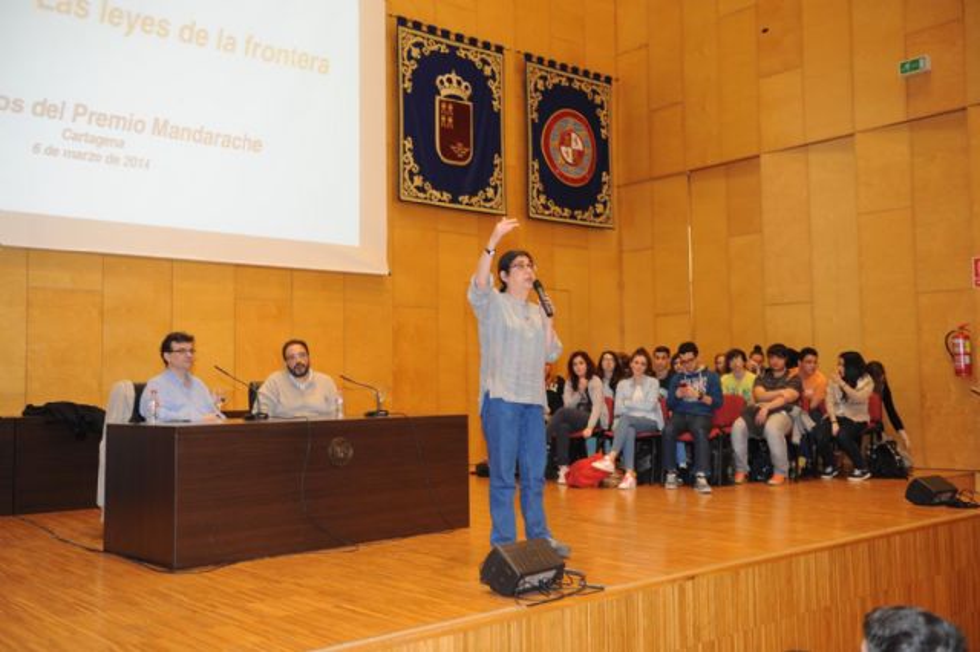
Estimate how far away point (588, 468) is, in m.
6.84
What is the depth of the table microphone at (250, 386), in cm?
453.5
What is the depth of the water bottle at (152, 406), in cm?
463.7
